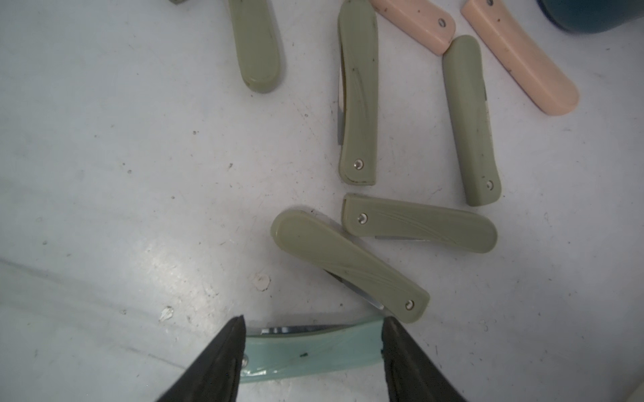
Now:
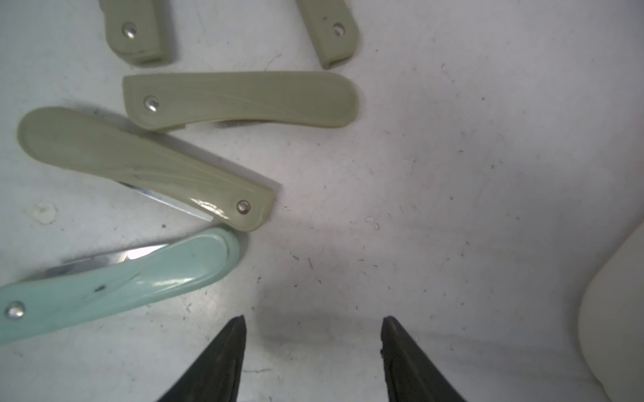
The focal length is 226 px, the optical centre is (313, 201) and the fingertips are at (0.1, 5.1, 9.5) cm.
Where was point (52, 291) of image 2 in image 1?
[269, 349]
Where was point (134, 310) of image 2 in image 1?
[323, 374]
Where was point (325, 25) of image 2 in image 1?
[483, 181]
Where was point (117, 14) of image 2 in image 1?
[352, 152]
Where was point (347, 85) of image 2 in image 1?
[490, 226]
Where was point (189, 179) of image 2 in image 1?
[380, 279]
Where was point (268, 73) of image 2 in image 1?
[442, 209]
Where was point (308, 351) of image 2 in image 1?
out of view
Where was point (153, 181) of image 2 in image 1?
[355, 276]
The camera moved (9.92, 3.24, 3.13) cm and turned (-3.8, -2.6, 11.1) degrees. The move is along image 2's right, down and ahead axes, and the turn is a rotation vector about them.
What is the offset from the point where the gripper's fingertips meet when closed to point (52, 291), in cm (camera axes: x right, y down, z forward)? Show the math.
In image 1: (269, 349)
Lens distortion: small
Without the rotation = (269, 349) rotated by (3.8, 2.6, -11.1) degrees = (308, 332)
Disparity in x = 308 - 52 = 256 px
Pixels from centre = 308 - 313 = -5 px
Depth = (focal length · move right - pixels from centre · move ahead) / disparity = (226 · 9.92 - (-5) · 3.13) / 256 = (2241.92 - (-15.65)) / 256 = 2257.57 / 256 = 8.8 cm
Right of the camera ≈ -10.3 cm
Down from the camera ≈ 3.3 cm
Offset = (right, down, depth) - fingertips = (-10.3, 3.3, 8.8) - (0.1, 5.1, 9.5) = (-10.4, -1.8, -0.7) cm
Would closing now pinch that exact spot? no
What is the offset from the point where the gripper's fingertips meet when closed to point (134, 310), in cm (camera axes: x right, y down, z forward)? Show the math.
In image 1: (323, 374)
Lens distortion: small
Without the rotation = (323, 374) rotated by (3.8, 2.6, -11.1) degrees = (363, 347)
Disparity in x = 363 - 134 = 229 px
Pixels from centre = 363 - 313 = 50 px
Depth = (focal length · move right - pixels from centre · move ahead) / disparity = (226 · 9.92 - 50 · 3.13) / 229 = (2241.92 - 156.5) / 229 = 2085.42 / 229 = 9.1 cm
Right of the camera ≈ -7.2 cm
Down from the camera ≈ 4.1 cm
Offset = (right, down, depth) - fingertips = (-7.2, 4.1, 9.1) - (0.1, 5.1, 9.5) = (-7.3, -1.0, -0.4) cm
Would closing now pinch that exact spot? no
